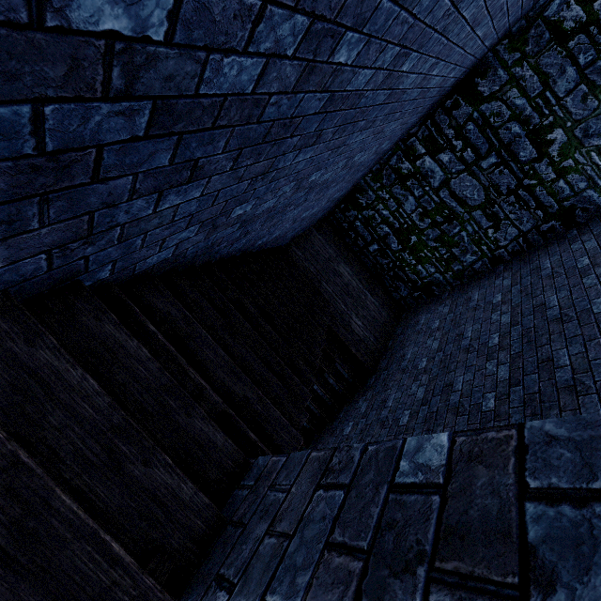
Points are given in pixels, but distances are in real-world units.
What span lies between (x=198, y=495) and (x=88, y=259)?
53.7 inches

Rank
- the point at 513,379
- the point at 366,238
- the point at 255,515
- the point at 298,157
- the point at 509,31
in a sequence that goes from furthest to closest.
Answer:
the point at 366,238, the point at 509,31, the point at 513,379, the point at 298,157, the point at 255,515

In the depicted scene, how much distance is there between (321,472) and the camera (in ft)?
4.10

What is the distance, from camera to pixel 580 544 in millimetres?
528

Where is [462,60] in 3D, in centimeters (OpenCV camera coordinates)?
(251, -372, 466)

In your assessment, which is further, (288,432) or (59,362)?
(288,432)

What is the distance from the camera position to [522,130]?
20.4ft

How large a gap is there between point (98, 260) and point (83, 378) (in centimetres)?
70

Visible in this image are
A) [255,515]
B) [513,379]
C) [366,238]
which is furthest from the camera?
[366,238]

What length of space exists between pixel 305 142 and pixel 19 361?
8.01 ft

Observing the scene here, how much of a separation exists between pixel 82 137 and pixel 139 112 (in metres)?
0.22

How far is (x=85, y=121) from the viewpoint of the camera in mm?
968

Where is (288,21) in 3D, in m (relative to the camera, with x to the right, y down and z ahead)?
(-0.05, -1.16, 1.25)

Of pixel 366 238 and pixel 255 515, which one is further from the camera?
pixel 366 238

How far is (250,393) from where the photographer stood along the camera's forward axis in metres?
2.51

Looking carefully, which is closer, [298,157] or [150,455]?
[150,455]

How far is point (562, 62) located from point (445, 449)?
7918 mm

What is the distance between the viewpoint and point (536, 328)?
16.0ft

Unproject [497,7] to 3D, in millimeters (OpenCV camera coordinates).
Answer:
(2298, -3428, 3510)

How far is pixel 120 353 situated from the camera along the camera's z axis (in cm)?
170

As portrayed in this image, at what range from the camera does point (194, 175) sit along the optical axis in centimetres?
173

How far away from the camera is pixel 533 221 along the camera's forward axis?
6879 mm

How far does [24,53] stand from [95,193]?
614mm
